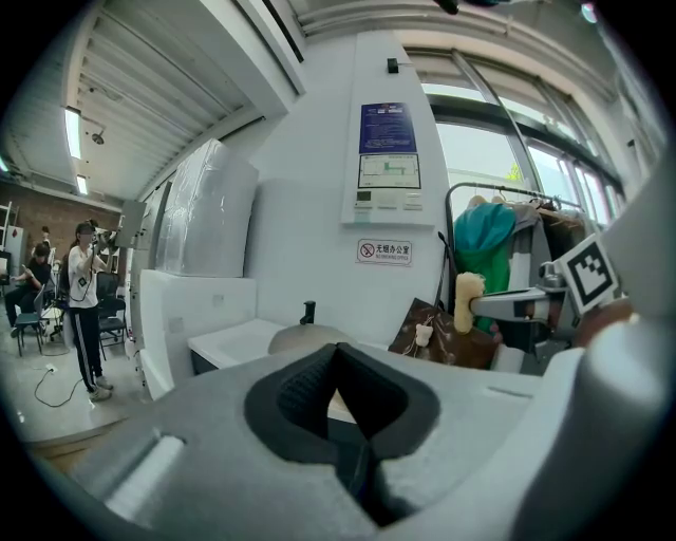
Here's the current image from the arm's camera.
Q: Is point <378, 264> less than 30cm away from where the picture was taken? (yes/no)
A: No.
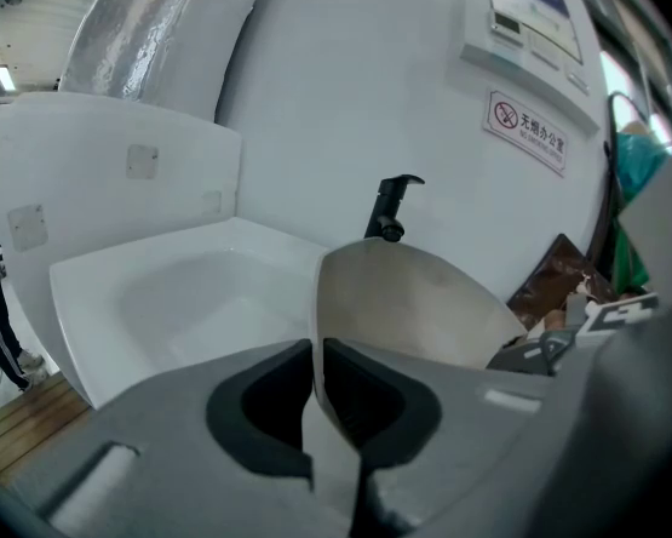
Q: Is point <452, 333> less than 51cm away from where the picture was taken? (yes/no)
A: Yes.
